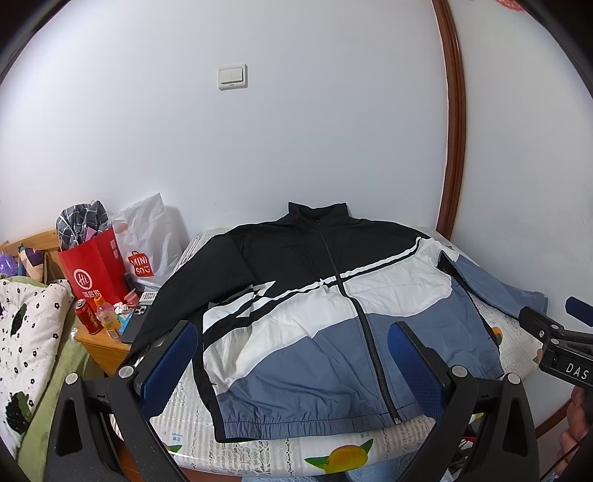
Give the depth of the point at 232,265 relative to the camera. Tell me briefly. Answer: Depth: 52.2 centimetres.
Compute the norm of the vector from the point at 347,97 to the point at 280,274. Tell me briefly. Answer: Best guess: 58.3 centimetres.
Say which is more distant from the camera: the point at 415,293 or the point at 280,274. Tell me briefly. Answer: The point at 280,274, I'd say.
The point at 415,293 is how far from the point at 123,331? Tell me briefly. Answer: roughly 72.6 centimetres
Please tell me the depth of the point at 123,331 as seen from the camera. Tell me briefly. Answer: Estimated at 46.2 centimetres.
